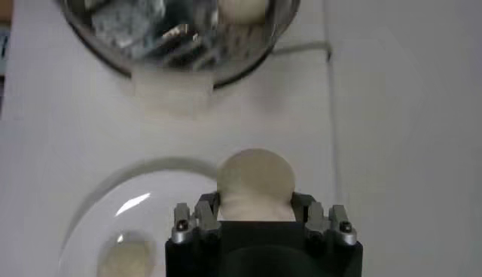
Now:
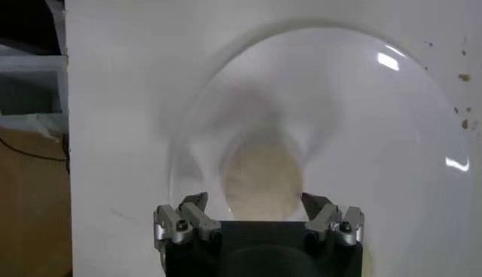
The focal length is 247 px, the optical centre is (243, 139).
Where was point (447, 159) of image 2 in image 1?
hidden
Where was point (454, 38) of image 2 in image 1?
hidden
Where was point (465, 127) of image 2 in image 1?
hidden
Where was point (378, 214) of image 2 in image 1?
out of view
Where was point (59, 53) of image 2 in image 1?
out of view
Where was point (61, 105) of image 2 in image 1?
out of view
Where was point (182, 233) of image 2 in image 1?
on the gripper
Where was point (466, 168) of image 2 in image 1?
hidden
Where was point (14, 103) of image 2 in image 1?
out of view
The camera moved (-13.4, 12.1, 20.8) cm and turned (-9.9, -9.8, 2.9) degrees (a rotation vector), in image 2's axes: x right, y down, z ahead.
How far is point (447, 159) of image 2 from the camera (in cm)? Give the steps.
Same point in image 1: hidden, so can't triangulate
Depth by eye ≈ 28.5 cm
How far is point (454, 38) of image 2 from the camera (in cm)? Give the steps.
Same point in image 1: hidden, so can't triangulate
Depth by eye ≈ 29.0 cm
